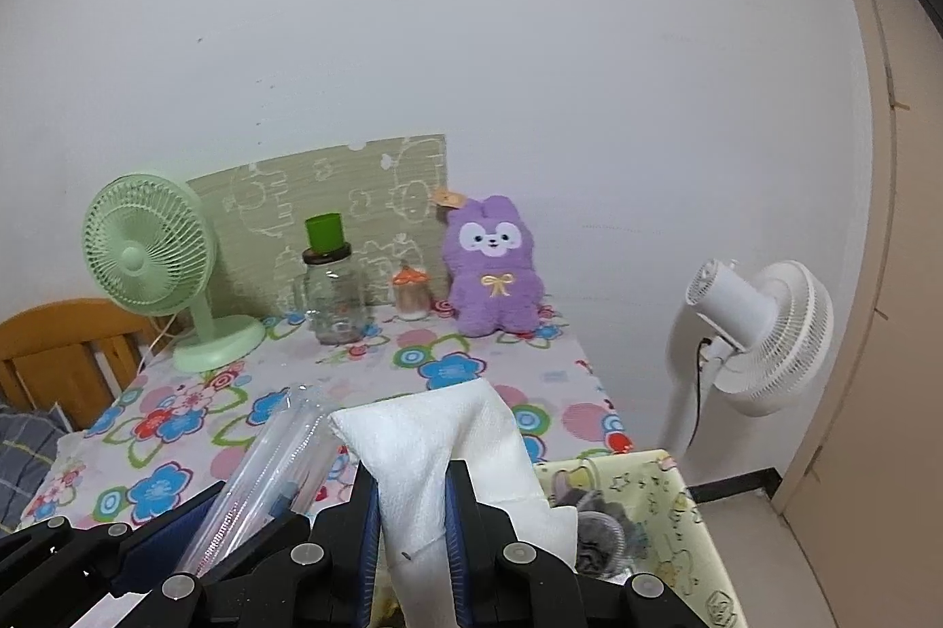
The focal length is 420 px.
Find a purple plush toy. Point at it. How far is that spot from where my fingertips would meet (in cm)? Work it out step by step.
Where the fingertips would meet: at (414, 483), depth ≈ 12.9 cm
Purple plush toy: at (499, 290), depth ≈ 57.1 cm
Forward = object depth − fingertip depth = 57.1 − 12.9 = 44.2 cm
Right of the fingertips ≈ 12.3 cm
Down from the fingertips ≈ -14.5 cm
Distance = √(forward² + right² + down²) = √(44.2² + 12.3² + (-14.5)²) = 48.1 cm
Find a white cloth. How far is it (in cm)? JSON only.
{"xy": [407, 440], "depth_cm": 11.5}
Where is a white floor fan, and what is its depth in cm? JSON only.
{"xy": [762, 324], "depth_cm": 50.5}
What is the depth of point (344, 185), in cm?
64.1
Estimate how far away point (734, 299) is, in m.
0.514
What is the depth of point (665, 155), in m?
0.567
